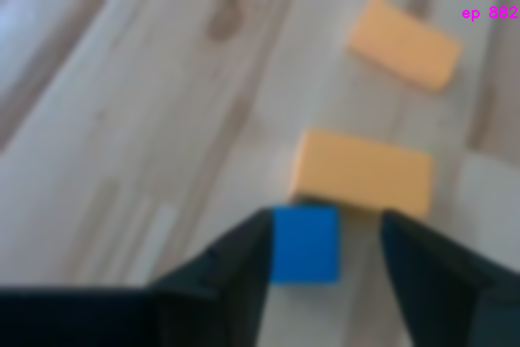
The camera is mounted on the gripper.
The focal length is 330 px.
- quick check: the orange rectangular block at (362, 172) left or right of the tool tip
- Looks like right.
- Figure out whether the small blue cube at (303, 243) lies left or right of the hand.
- The small blue cube at (303, 243)? left.
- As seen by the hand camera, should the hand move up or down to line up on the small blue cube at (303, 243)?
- The answer is down.
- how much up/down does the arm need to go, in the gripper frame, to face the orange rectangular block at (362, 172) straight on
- That's 0.5cm up, gripper frame.
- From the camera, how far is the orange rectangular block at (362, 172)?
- I'd estimate 14.2cm.
